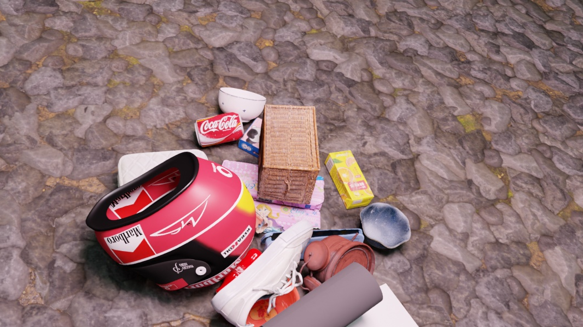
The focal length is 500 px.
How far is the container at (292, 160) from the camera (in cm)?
106.5
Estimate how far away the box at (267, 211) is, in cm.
108.3
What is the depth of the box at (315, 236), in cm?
102.6
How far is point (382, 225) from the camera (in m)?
1.037
